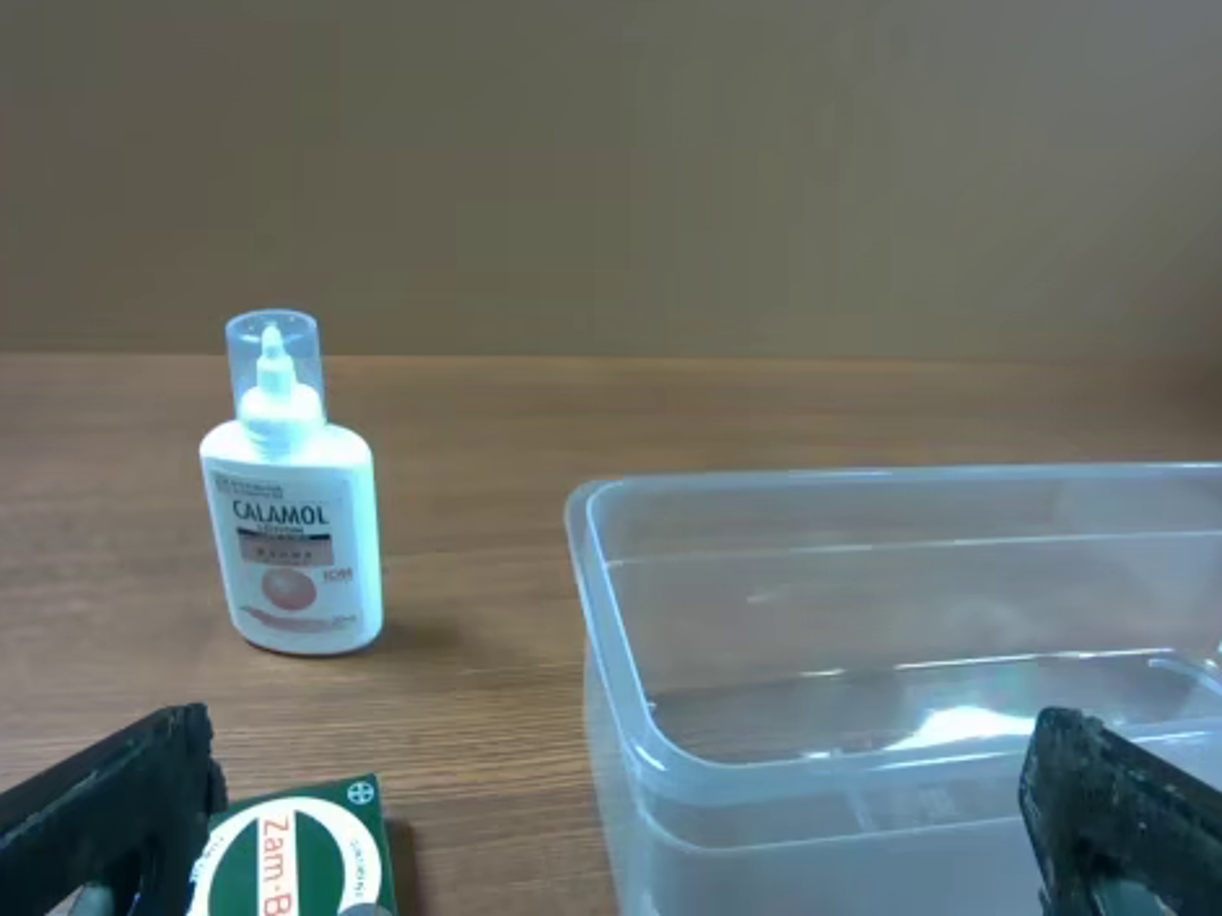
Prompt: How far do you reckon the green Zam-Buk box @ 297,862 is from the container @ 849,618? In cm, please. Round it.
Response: 22 cm.

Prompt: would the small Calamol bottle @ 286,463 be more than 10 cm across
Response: No.

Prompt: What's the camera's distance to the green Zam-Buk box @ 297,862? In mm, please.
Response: 236 mm.

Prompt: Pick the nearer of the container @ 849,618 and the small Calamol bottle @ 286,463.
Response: The small Calamol bottle.

